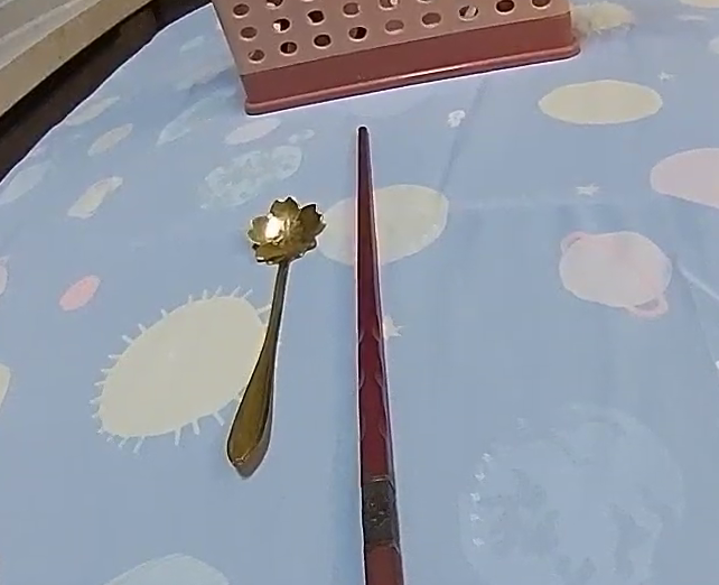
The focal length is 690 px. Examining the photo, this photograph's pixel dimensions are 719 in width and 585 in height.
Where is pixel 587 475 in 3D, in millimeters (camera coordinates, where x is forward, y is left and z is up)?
(146, -51, -40)

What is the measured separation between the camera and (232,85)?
1.422ft

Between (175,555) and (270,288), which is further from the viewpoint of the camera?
(270,288)

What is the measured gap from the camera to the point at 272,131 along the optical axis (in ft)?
1.140

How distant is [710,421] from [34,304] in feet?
0.890

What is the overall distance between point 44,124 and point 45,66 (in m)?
0.062

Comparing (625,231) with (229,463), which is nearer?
(229,463)

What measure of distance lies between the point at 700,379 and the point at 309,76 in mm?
273

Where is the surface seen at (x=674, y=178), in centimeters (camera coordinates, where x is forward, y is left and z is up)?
(22.8, -10.9, 4.5)

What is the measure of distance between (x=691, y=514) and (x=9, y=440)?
21.5 cm

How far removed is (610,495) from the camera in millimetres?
140

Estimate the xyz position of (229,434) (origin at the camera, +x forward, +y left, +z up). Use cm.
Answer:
(18.5, 3.6, -3.8)

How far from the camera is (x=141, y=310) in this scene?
253 mm

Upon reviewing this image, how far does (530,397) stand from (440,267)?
0.211 ft

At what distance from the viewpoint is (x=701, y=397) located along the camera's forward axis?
153 millimetres

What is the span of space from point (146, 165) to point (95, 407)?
186 mm

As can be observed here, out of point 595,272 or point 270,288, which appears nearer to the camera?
point 595,272

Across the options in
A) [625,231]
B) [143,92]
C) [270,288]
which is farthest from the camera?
[143,92]

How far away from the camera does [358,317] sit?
0.209 m

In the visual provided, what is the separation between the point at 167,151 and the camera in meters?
0.371

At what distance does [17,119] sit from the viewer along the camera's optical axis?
1.999 feet

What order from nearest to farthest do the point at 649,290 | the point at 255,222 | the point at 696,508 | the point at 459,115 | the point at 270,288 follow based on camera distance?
the point at 696,508, the point at 649,290, the point at 270,288, the point at 255,222, the point at 459,115

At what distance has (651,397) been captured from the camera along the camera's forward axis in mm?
158
